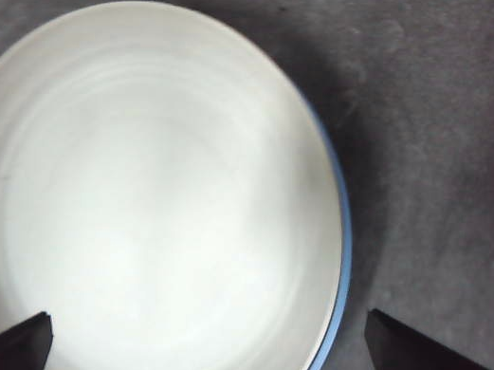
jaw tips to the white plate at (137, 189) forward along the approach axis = 0.110 m
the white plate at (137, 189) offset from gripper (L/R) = left: 0.038 m
